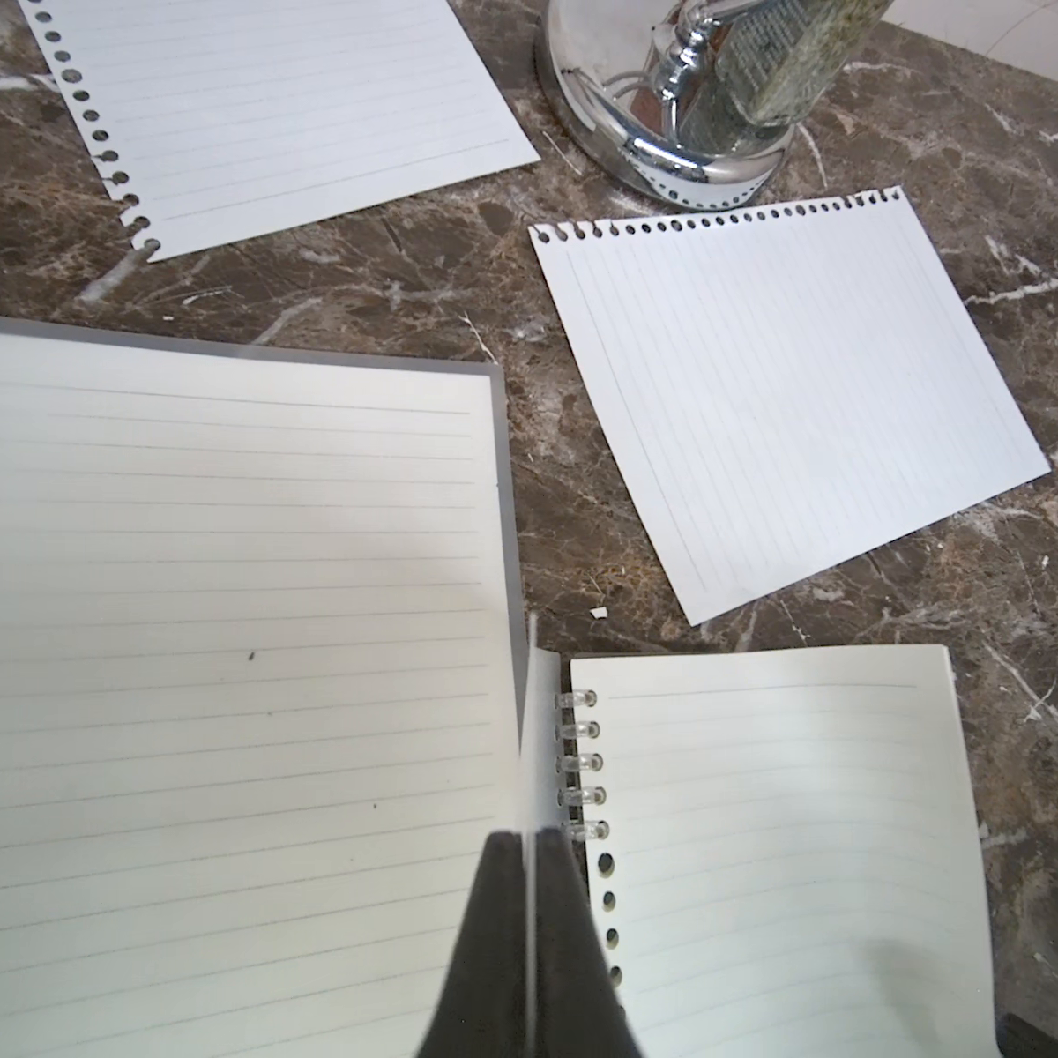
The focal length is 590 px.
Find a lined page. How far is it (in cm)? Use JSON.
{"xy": [259, 115], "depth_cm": 24.5}
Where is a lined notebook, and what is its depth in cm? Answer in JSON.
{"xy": [171, 780], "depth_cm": 16.7}
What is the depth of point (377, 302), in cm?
23.6
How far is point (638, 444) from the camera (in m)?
0.251
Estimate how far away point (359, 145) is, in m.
0.255
